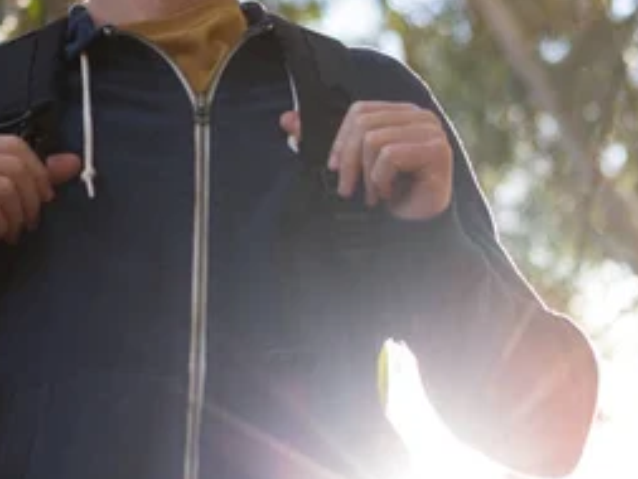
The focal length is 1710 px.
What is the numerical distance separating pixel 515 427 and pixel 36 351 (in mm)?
500

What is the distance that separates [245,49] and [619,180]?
10650 mm

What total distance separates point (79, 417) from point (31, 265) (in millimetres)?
188

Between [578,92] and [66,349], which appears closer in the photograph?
[66,349]

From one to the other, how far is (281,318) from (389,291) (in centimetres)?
13

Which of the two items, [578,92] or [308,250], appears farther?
[578,92]

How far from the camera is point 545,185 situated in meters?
12.8

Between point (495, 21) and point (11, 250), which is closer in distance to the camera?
point (11, 250)

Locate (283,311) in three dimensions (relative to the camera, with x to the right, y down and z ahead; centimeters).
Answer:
(-4, 7, 173)

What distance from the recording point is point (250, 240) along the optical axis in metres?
1.77

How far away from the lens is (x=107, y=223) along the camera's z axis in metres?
1.77

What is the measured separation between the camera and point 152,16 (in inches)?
80.2

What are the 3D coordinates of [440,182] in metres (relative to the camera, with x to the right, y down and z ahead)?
(0.12, -0.05, 1.64)

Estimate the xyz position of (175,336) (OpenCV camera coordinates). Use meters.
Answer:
(-0.14, 0.09, 1.68)

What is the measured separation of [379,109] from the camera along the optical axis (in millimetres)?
1607

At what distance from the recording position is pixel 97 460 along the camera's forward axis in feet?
5.33

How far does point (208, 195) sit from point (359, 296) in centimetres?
19

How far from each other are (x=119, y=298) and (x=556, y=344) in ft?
1.50

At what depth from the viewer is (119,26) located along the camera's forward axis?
1.99 metres

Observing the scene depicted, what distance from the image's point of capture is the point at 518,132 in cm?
1264

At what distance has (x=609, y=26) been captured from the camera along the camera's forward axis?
11163 mm
